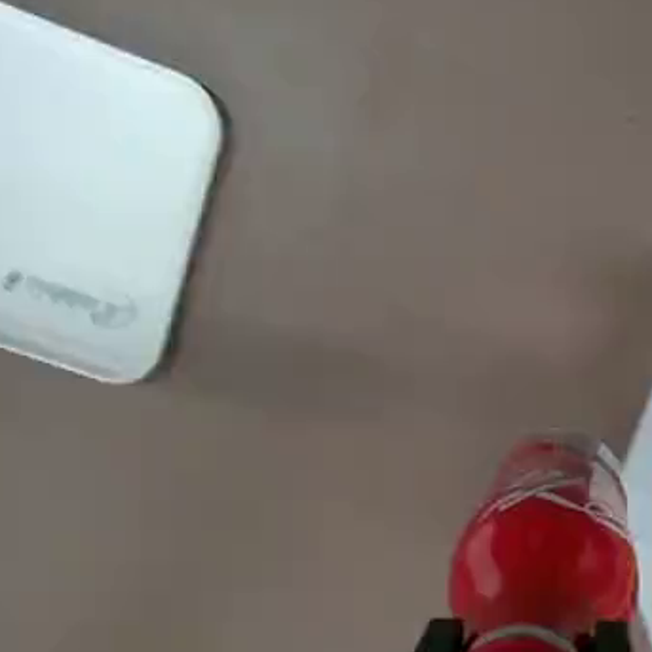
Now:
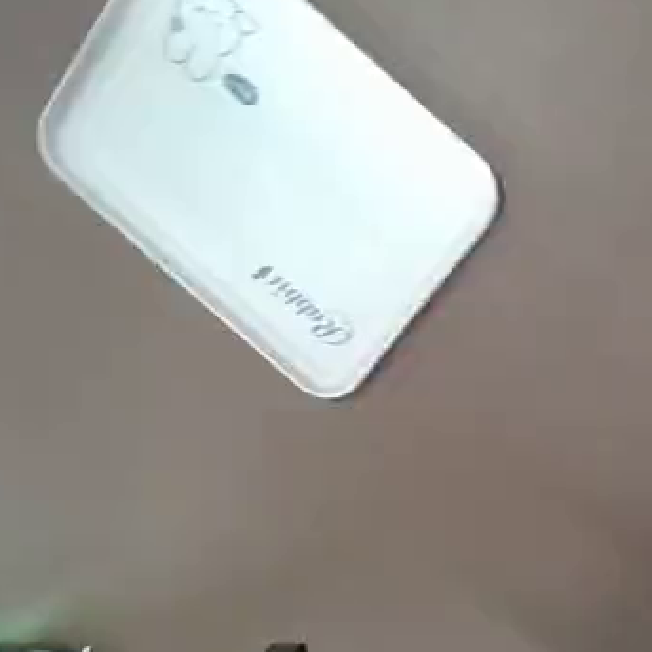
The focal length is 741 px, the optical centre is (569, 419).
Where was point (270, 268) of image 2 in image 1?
[20, 274]
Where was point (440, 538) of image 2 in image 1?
[310, 479]
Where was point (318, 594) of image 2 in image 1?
[215, 586]
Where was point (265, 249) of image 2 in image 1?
[4, 256]
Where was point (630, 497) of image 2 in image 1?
[473, 360]
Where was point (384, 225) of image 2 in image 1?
[117, 184]
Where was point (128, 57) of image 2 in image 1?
out of view
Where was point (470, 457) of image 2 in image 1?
[304, 384]
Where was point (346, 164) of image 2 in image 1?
[50, 135]
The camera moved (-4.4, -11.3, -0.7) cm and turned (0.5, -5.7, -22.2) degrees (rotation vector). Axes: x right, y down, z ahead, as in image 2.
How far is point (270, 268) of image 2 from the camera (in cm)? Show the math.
In image 1: (20, 274)
Lens distortion: too large to triangulate
Estimated depth ≈ 55.7 cm
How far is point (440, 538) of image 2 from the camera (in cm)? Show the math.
In image 1: (310, 479)
Lens distortion: small
Corrected for the turn = (310, 479) rotated by (-0.5, 5.7, 22.2) degrees = (384, 398)
Disparity in y = 398 − 538 = -140 px
Pixels from centre = 398 − 419 = -21 px
Depth = (focal length × move down − pixels from centre × move ahead) / disparity = (741 × (-11.3) − (-21) × (-0.7)) / (-140) = (-8373.3 − 14.7) / (-140) = -8388 / (-140) = 59.9 cm
